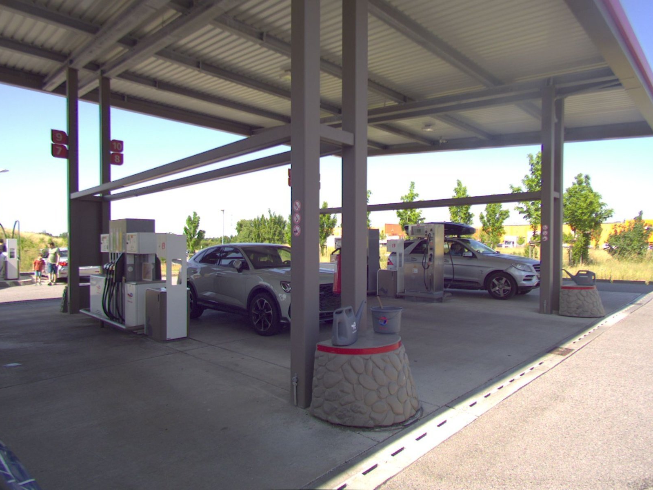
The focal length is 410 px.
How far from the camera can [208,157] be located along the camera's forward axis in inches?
186

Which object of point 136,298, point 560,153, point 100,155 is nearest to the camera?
point 136,298

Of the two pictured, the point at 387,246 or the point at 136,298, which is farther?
the point at 387,246

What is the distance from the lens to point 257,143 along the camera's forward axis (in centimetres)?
413

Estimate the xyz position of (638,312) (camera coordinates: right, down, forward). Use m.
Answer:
(6.62, 1.41, 8.83)

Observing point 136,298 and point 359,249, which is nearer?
point 359,249

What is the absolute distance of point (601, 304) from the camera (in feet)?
26.9

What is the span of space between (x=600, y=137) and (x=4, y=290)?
21354 millimetres

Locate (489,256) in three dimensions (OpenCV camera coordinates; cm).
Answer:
(454, 31, 1145)

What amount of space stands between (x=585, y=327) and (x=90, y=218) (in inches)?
423

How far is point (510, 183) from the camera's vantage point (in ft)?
77.0

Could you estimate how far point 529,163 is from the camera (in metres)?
22.5

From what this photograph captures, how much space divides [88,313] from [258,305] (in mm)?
4185

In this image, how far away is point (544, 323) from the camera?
781cm

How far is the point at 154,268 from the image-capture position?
24.5 ft

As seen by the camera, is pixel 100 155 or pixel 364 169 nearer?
pixel 364 169

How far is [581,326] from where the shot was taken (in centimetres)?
742

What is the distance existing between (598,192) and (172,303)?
96.2 ft

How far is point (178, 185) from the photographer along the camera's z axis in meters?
6.92

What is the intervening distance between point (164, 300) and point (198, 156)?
243 cm

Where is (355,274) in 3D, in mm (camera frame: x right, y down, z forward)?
(288, 290, 4092)

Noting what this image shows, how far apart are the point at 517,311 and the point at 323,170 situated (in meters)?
7.14

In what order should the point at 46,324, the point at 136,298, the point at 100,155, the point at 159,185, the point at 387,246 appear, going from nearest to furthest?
the point at 136,298, the point at 159,185, the point at 46,324, the point at 100,155, the point at 387,246
